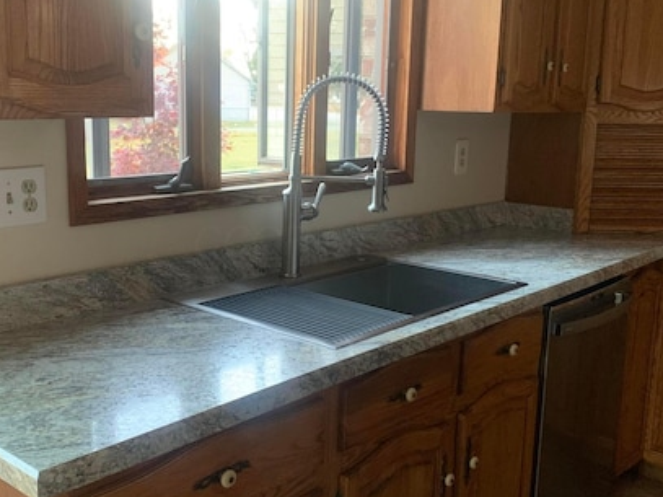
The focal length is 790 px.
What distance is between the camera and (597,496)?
2562 mm

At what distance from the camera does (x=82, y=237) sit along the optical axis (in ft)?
5.69

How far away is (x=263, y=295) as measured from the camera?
1936 millimetres

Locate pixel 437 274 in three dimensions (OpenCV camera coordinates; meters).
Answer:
(0.30, 0.08, 2.28)

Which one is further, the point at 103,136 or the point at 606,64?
the point at 606,64

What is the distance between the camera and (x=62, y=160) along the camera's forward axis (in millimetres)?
1672

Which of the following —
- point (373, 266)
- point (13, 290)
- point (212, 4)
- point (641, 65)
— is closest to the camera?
point (13, 290)

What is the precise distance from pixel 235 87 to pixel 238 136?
5.4 inches

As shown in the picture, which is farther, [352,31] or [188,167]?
[352,31]

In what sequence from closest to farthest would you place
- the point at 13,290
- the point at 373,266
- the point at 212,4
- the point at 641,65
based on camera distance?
the point at 13,290, the point at 212,4, the point at 373,266, the point at 641,65

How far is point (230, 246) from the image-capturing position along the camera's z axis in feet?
6.76

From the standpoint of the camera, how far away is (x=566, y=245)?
2717 mm

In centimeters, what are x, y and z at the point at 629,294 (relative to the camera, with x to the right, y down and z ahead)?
(95, 15, 255)

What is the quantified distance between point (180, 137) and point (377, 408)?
2.85 feet

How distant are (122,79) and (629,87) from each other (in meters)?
2.03

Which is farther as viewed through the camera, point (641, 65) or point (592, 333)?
point (641, 65)

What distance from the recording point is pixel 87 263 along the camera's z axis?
1.75 metres

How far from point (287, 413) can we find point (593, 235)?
1850 millimetres

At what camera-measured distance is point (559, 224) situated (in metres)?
2.99

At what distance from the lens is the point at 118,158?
1874mm

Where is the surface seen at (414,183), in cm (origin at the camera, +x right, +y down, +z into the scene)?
(28, -22, 269)

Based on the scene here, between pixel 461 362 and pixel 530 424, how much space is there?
440 millimetres

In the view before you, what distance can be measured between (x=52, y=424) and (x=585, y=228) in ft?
7.48
